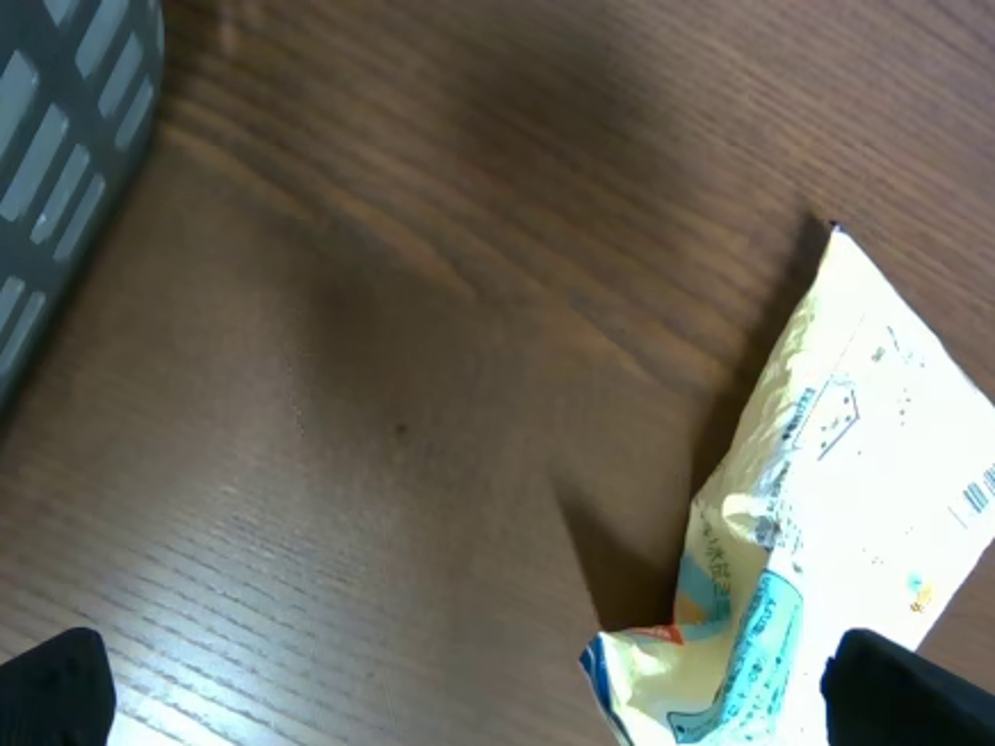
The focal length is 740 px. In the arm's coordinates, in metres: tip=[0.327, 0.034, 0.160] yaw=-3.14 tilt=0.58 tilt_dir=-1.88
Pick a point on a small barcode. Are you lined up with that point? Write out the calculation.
Small barcode: at (987, 489)
Going straight down, the gripper lands at: (363, 549)
Gap right in the picture ≈ 0.220 m
Gap up in the picture ≈ 0.023 m
Picture right, in the arm's axes = (cos(yaw), sin(yaw)) = (cos(-3.14), sin(-3.14)) = (-1.000, -0.002)
Picture up, in the arm's axes = (-sin(yaw), cos(yaw)) = (0.002, -1.000)
Move = gap right * picture right + gap up * picture up = 0.220 * (-1.000, -0.002) + 0.023 * (0.002, -1.000) = (-0.220, -0.023) m
Target = tip + move = (0.327, 0.034) + (-0.220, -0.023) = (0.107, 0.011) m
Length of the move = sqrt((-0.220)^2 + (-0.023)^2) = 0.221 m
Lined up (within 0.02 m)? 0.221 >= 0.02, so no
